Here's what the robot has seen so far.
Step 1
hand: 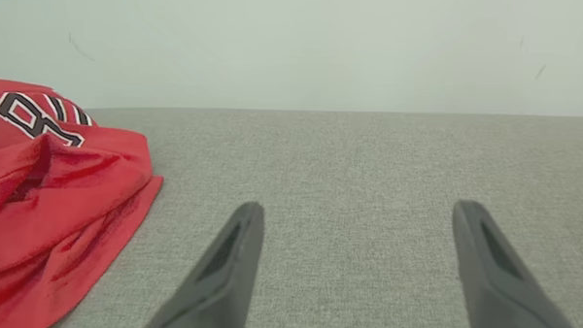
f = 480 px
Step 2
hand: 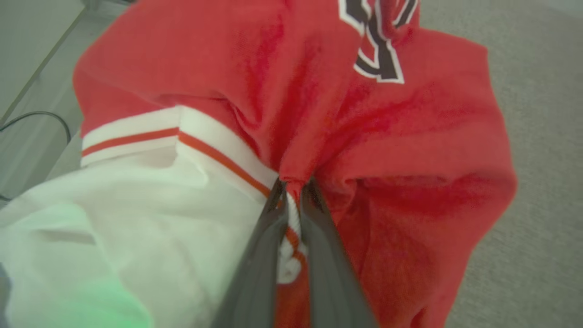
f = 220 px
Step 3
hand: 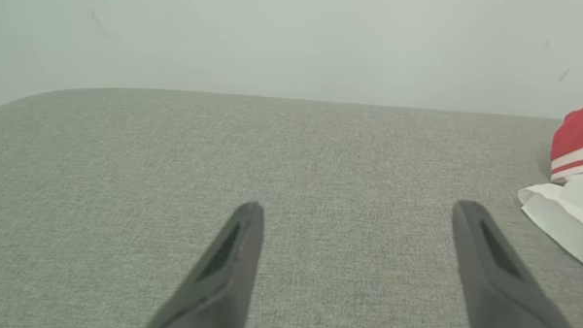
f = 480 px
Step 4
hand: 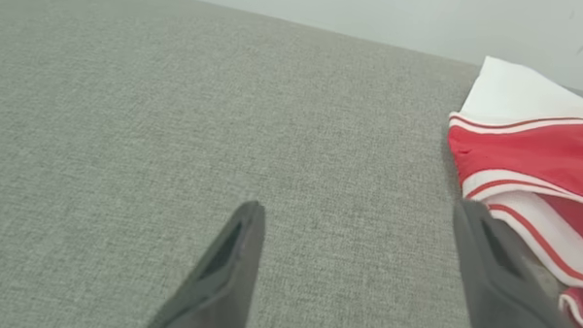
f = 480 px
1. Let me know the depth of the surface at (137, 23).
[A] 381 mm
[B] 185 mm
[A]
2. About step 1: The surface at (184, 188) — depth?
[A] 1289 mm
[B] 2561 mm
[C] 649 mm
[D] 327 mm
[D]
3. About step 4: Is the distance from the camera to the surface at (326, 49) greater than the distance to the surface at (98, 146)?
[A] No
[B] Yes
[B]
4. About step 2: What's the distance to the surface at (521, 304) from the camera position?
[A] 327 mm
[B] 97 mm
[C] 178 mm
[B]
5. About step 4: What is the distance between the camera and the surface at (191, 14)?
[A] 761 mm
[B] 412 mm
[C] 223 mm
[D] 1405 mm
[B]
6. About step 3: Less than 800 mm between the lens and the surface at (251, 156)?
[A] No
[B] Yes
[B]
